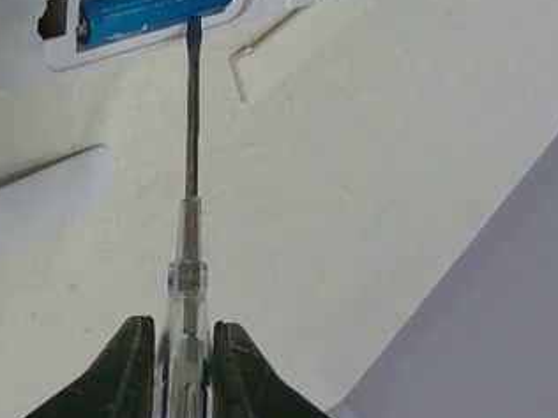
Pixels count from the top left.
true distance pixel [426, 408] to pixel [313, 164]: 579 millimetres.
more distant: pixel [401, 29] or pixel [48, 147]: Pixel [401, 29].
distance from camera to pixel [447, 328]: 790 millimetres.
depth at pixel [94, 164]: 217 millimetres.
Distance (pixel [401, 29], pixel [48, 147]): 166 millimetres.
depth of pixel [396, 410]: 859 millimetres.
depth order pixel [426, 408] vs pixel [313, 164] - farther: Pixel [426, 408].
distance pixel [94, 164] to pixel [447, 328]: 640 millimetres.
